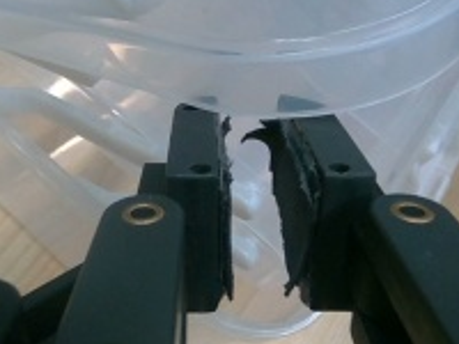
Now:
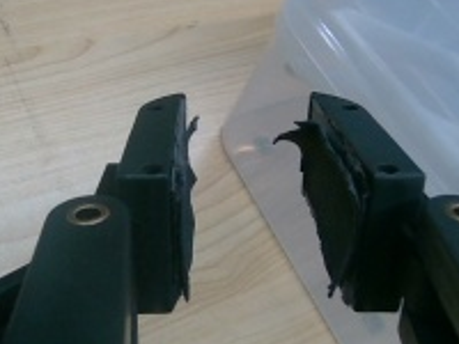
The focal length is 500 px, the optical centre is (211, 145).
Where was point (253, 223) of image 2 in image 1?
[29, 251]
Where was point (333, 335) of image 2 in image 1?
hidden
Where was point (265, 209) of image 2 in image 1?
[38, 231]
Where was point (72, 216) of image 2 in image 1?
on the gripper
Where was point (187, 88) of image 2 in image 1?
out of view
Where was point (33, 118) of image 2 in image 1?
out of view
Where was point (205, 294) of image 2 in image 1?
out of view
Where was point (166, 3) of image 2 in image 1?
out of view
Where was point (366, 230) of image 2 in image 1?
on the gripper
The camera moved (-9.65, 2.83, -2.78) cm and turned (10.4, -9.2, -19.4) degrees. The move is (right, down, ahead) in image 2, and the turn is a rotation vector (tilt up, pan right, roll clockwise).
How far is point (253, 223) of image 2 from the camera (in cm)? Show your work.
Match in image 1: (29, 251)
Lens distortion: small
With the camera's turn undone = (29, 251) rotated by (-10.4, 9.2, 19.4) degrees = (69, 287)
Disparity in x = 69 - 253 = -184 px
Pixels from centre = 69 - 211 = -142 px
Depth = (focal length · move right - pixels from centre · move ahead) / disparity = (500 · (-9.65) - (-142) · (-2.78)) / (-184) = (-4825 - 394.76) / (-184) = -5219.76 / (-184) = 28.4 cm
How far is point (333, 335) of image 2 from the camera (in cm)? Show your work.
Match in image 1: hidden, so can't triangulate
Estimated depth ≈ 25.8 cm
